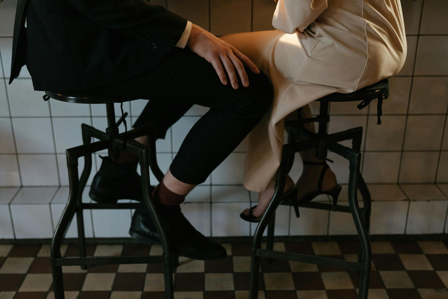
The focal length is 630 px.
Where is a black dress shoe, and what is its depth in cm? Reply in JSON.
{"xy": [174, 233], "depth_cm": 201.7}
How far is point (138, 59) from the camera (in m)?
1.792
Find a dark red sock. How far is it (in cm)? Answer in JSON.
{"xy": [166, 196], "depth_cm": 200.6}
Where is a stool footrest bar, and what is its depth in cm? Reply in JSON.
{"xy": [311, 259], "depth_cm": 202.8}
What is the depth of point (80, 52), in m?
1.775
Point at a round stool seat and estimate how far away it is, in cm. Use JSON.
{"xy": [84, 97], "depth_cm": 186.4}
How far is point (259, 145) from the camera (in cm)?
205.1
